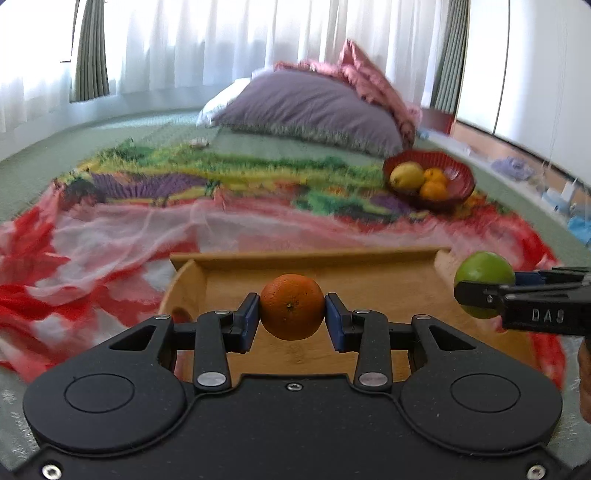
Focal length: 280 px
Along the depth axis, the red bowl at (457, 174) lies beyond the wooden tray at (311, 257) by 9 in.
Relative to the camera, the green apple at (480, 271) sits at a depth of 7 in.
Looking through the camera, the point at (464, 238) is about 16 in away.
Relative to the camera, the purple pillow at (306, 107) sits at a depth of 33 in.
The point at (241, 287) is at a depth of 11 in.
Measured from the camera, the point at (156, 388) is 2 in away.
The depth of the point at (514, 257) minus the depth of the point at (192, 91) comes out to -37 in.
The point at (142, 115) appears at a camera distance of 49 in.
